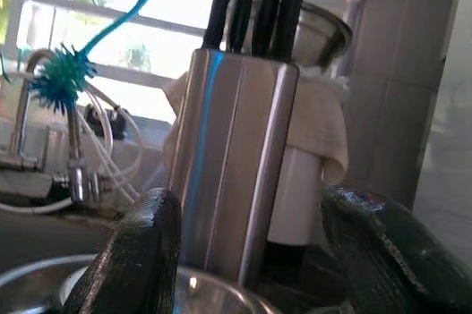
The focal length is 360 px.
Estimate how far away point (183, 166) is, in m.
0.360
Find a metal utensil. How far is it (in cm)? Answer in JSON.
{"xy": [243, 4], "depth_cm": 38.5}
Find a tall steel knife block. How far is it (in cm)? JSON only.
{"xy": [238, 99], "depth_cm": 34.8}
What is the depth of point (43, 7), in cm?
64.9
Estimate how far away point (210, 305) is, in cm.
25.1
